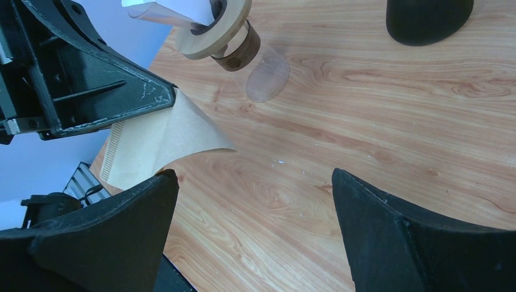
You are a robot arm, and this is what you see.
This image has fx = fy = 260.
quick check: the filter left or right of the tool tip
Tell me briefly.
Left, judging by the image.
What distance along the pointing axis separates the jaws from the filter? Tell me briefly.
0.037 m ahead.
